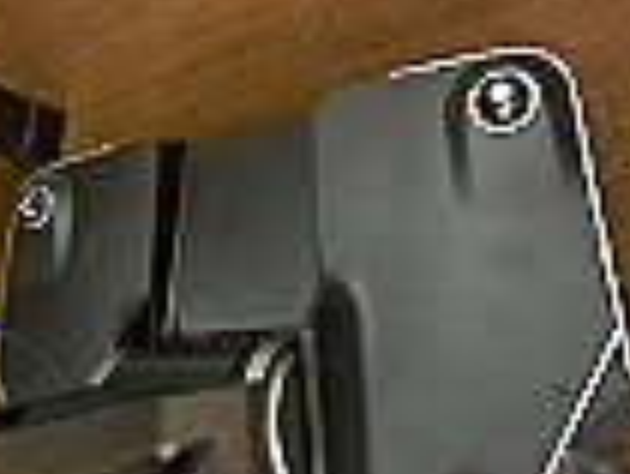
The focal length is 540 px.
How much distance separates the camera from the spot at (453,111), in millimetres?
Approximately 467 millimetres.
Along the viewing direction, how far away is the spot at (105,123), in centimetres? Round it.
Approximately 77 centimetres.
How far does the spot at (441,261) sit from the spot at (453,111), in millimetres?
Approximately 132 millimetres.
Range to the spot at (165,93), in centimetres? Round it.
Approximately 73 centimetres.
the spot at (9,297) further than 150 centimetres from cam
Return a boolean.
False
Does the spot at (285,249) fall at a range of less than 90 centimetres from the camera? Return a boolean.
True
